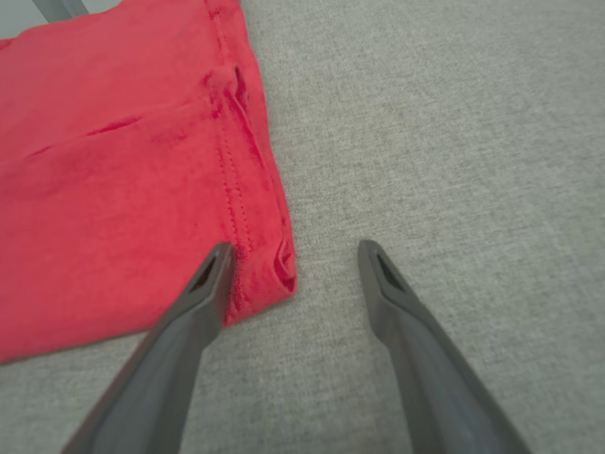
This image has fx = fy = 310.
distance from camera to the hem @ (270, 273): 9.4 cm.
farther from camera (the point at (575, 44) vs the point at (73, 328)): The point at (575, 44).
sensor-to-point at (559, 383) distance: 8.2 cm.
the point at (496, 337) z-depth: 8.8 cm.
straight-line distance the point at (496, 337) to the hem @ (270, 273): 6.6 cm.
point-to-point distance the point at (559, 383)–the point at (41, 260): 16.5 cm.
